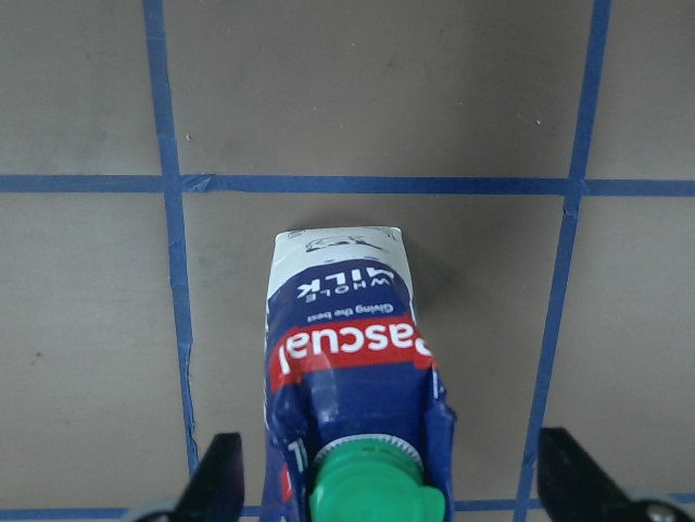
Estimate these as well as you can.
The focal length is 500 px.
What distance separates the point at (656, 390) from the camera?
35.1 centimetres.
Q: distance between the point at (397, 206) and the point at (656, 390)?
23.0 centimetres.
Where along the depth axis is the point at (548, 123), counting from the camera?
28.8 centimetres.
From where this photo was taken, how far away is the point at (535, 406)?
34.9 centimetres.
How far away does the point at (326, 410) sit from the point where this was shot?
13.6 centimetres.
